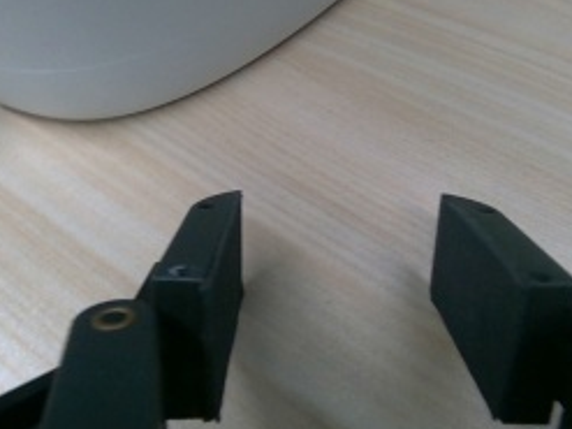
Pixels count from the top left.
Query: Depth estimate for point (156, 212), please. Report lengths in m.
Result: 0.12
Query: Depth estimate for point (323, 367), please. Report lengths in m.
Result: 0.10
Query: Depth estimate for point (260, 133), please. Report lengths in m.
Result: 0.13
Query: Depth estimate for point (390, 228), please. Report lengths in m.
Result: 0.12
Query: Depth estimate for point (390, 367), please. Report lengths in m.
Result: 0.10
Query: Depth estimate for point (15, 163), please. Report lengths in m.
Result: 0.13
